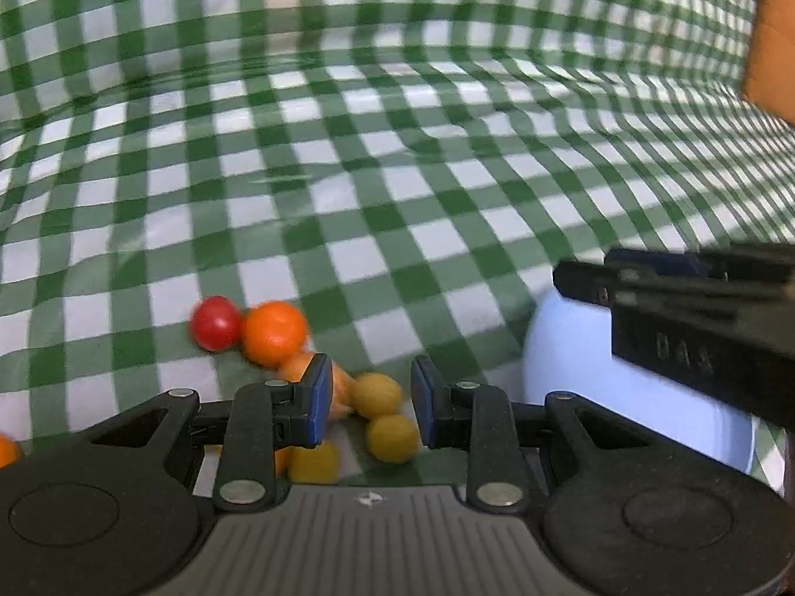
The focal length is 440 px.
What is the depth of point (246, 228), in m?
0.29
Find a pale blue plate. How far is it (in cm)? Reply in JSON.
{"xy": [574, 367], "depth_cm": 25.0}
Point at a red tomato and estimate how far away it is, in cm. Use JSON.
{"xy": [215, 324], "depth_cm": 22.5}
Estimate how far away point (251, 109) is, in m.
0.37
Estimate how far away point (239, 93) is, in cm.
38.4
